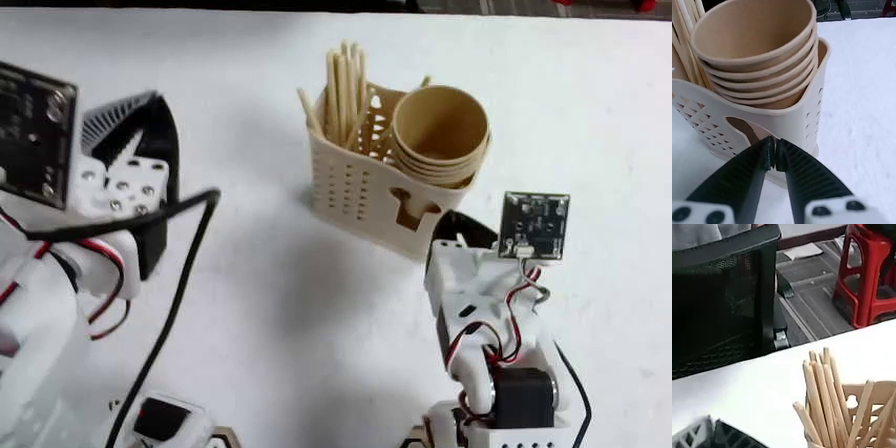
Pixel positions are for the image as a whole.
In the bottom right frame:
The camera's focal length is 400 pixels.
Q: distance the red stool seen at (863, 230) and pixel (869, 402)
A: Roughly 1.364m in a straight line.
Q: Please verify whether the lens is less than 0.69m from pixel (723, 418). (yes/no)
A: Yes
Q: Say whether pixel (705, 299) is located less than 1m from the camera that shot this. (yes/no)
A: Yes
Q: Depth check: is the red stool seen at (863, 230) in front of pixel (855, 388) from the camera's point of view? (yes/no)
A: No
